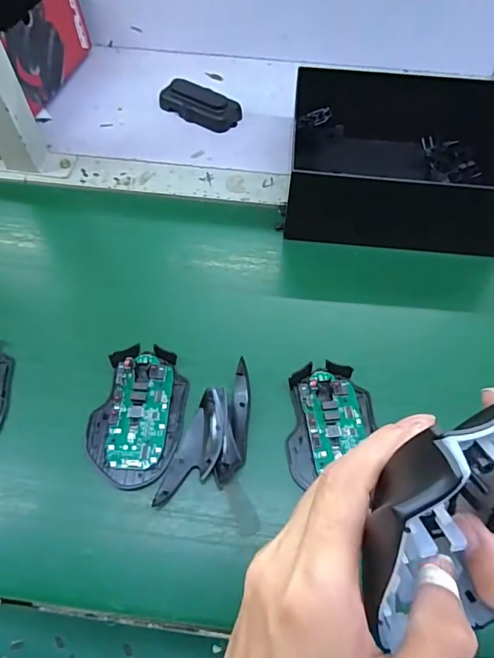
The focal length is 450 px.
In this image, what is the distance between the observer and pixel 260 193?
517mm

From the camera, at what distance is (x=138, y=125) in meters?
0.580

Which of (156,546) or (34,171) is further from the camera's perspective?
(34,171)

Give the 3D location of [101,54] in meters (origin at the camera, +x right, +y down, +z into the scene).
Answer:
(-0.212, -0.401, 0.662)

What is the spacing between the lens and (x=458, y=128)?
1.757ft

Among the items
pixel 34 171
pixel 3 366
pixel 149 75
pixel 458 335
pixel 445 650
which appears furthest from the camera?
pixel 149 75

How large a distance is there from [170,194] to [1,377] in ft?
0.860

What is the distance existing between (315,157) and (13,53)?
0.358 m

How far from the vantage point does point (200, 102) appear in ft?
1.892

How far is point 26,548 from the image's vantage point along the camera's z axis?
332 mm

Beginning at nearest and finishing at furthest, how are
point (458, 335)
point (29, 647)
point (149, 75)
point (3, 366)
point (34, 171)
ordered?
point (29, 647), point (3, 366), point (458, 335), point (34, 171), point (149, 75)

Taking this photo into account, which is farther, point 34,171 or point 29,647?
point 34,171

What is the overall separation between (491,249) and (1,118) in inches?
20.39

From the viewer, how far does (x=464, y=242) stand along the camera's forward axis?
46.8 cm

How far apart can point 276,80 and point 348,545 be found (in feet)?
2.144

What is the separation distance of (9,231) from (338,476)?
1.508ft

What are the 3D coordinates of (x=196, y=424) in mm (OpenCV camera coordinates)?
(-42, 79, 375)

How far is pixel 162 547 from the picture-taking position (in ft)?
1.089

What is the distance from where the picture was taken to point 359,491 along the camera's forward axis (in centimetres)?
15.4

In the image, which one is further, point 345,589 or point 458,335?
point 458,335

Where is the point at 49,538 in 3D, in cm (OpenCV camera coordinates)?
(-14.5, 15.4, 33.4)

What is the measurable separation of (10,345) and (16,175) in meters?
0.224

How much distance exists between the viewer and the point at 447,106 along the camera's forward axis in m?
0.530
